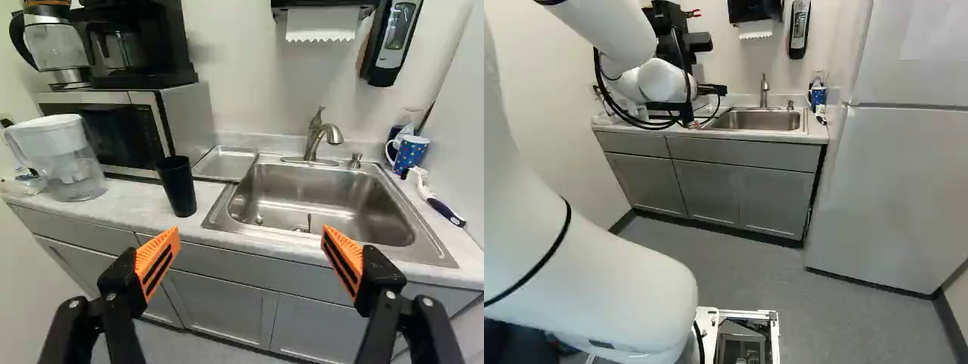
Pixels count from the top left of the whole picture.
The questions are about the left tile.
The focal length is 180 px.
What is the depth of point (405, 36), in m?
0.557
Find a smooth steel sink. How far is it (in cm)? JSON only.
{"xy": [318, 198], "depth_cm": 86.8}
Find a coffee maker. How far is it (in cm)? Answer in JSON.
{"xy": [132, 42], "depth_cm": 57.2}
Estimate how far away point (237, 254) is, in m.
0.494
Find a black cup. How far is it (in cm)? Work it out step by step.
Position in the image: (178, 190)
Edges: (170, 157), (185, 217)
Apparent size = √((185 − 170)² + (217 − 157)²) = 62 px
Physical size ≈ 17.9 cm
Depth = focal length × physical size / apparent size = 180 × 17.9 / 62 = 52.0 cm
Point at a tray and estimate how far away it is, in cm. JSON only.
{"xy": [226, 164], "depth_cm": 83.7}
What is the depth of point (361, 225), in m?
0.771
